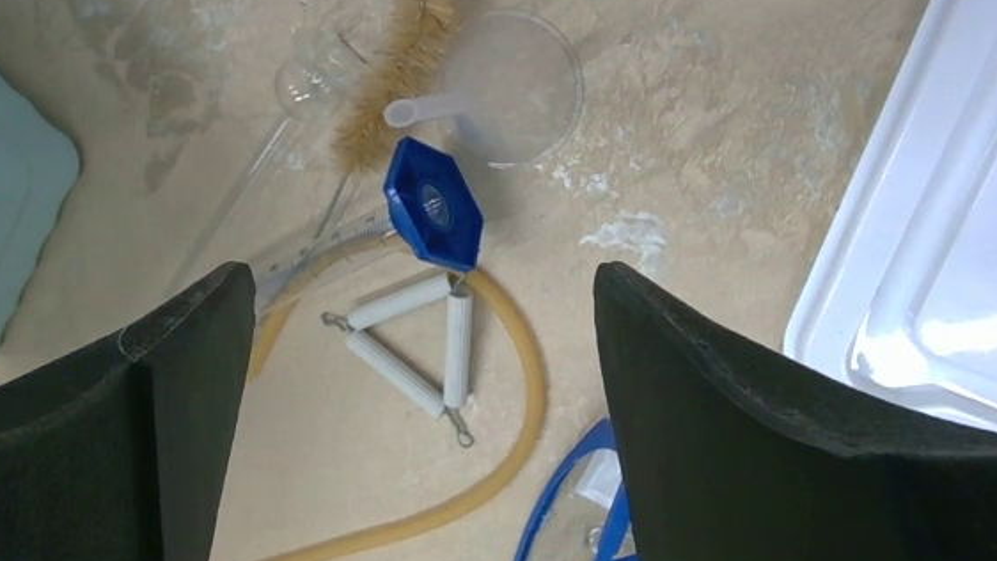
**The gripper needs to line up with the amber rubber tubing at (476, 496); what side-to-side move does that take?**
Should be 2.2 centimeters to the right.

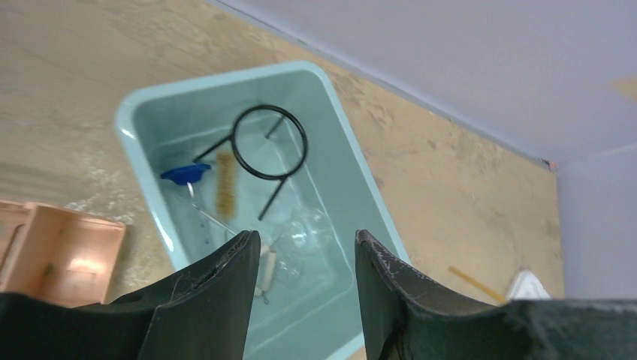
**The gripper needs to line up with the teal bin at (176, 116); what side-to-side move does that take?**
Should be 13.7 centimeters to the left.

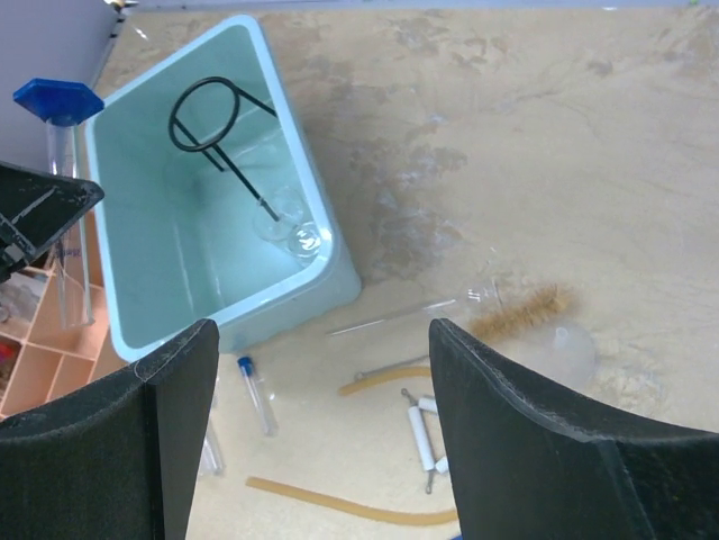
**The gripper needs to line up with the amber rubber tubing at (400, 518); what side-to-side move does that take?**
Should be 6.5 centimeters to the right.

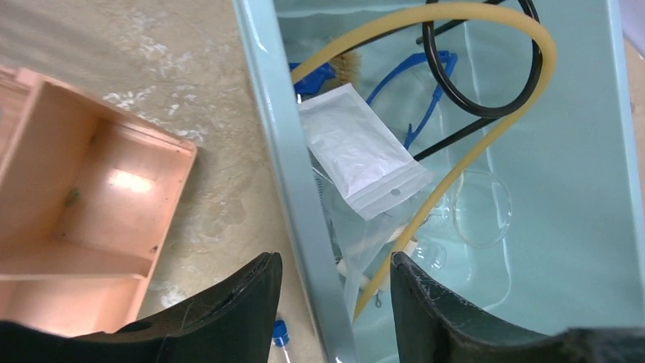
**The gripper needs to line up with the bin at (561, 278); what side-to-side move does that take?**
Should be 16.7 centimeters to the right.

